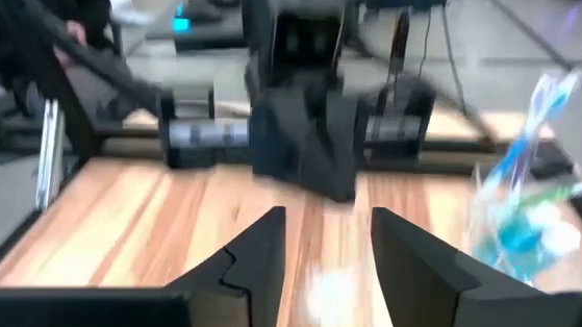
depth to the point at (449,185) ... 0.483 metres
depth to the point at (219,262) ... 0.069 metres
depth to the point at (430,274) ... 0.065 metres
